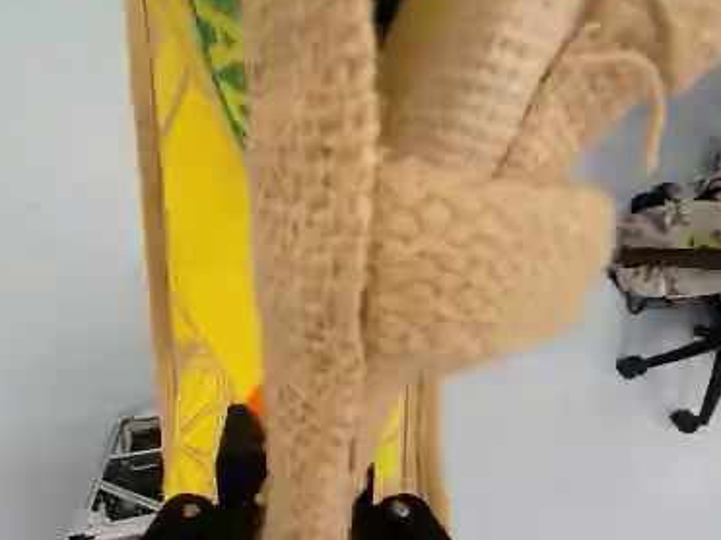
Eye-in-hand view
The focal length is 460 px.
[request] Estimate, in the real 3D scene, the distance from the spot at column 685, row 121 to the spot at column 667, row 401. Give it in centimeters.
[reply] 90.9 cm
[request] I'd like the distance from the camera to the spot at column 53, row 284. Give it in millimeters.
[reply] 1022 mm
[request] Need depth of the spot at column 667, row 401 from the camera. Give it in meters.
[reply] 1.710 m
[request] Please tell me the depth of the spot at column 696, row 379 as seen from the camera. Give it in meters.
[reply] 1.745 m
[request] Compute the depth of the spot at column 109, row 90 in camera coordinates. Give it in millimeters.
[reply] 1044 mm
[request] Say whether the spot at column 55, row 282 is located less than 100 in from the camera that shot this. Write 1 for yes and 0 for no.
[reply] 1
